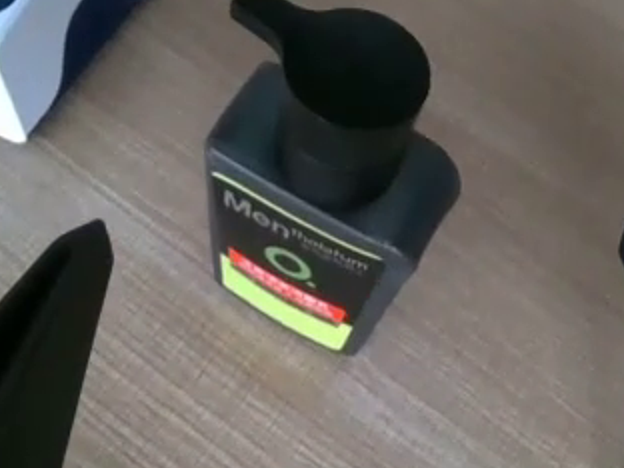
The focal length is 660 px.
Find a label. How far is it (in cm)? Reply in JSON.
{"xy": [303, 275], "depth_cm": 20.6}
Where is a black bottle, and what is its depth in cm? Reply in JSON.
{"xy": [335, 187], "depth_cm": 16.6}
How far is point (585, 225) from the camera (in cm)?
28.7
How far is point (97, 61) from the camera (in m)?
0.29
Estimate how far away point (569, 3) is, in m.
0.33
